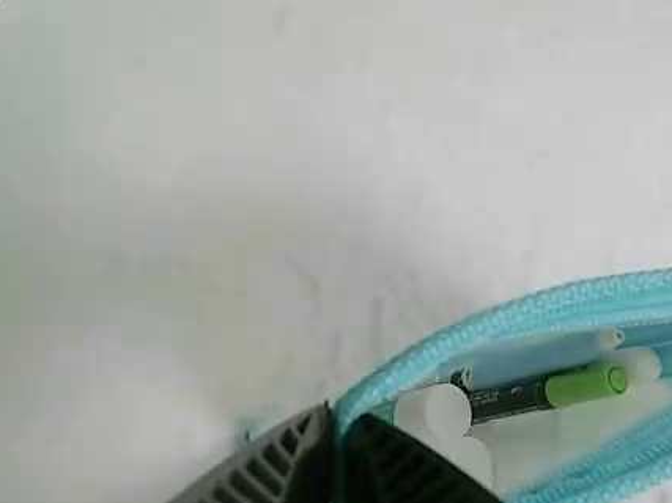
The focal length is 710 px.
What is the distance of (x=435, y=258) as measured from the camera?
1.176ft

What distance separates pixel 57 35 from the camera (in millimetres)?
428

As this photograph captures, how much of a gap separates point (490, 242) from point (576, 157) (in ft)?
0.228

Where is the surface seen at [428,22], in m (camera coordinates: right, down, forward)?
(0.054, -0.133, 0.417)

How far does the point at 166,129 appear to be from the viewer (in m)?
0.398

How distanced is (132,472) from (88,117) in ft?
0.642

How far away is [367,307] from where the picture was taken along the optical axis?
0.350 meters

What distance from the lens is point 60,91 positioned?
411 millimetres

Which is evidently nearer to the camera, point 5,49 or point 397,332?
point 397,332

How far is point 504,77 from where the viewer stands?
0.399m

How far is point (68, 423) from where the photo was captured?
335mm

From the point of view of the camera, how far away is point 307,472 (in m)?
0.116

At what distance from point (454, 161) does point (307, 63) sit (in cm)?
10.3

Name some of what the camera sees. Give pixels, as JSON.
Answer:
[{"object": "pouch", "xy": [586, 425]}]

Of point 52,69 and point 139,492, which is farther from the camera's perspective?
point 52,69

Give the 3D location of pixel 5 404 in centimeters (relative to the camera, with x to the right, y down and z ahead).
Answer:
(-15.4, 7.2, 34.0)

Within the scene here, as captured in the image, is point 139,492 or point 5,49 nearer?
point 139,492

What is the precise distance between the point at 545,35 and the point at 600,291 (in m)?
0.292
